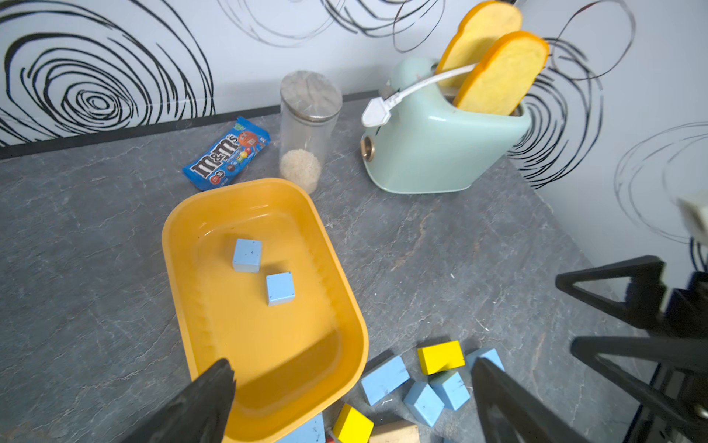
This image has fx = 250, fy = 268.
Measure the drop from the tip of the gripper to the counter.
The drop is 0.238 m.
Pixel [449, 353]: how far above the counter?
Its height is 0.015 m.
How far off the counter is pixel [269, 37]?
Its height is 0.092 m.
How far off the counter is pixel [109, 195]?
It's 0.000 m up.
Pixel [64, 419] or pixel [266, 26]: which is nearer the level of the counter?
Pixel [64, 419] is lower.
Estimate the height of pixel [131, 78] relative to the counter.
It's 0.043 m up.
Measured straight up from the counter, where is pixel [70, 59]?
Its height is 0.070 m.
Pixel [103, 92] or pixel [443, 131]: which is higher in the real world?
Pixel [443, 131] is higher.
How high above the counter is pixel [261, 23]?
It's 0.110 m up.
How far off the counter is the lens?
It's 0.341 m up.
